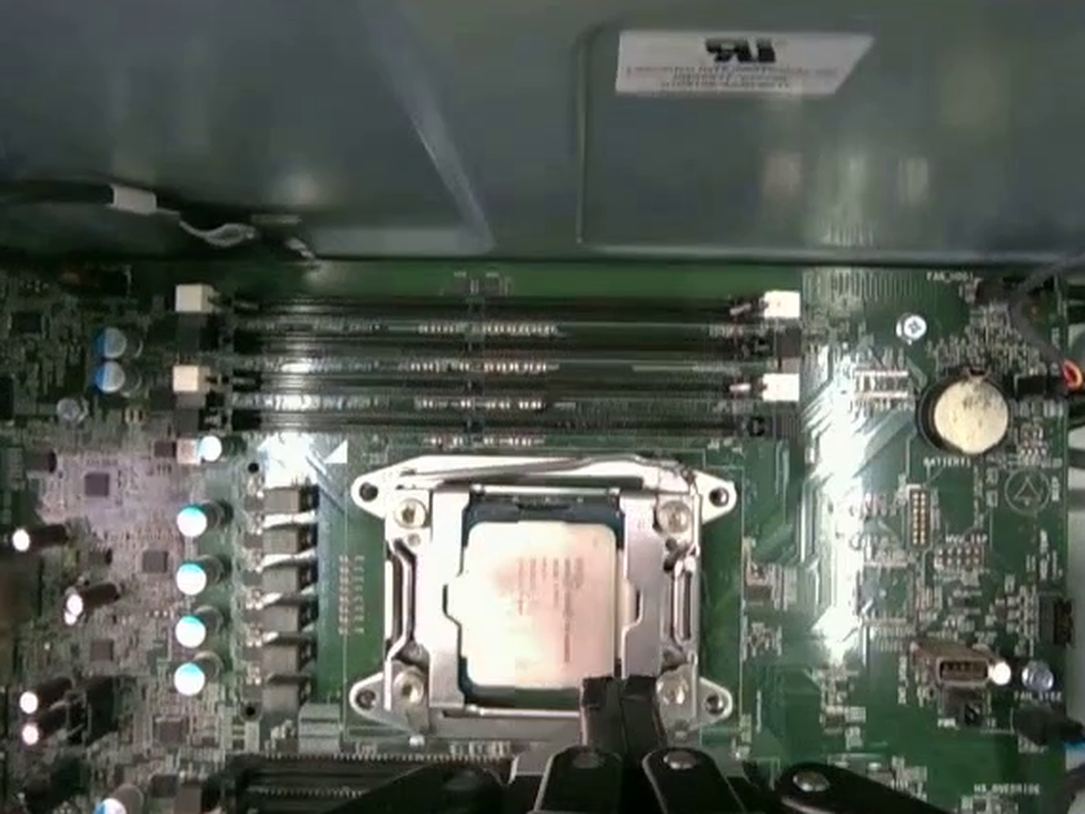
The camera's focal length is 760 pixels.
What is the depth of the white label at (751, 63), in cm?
9.6
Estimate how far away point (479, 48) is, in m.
0.093
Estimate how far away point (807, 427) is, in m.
0.207
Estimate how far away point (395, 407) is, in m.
0.206
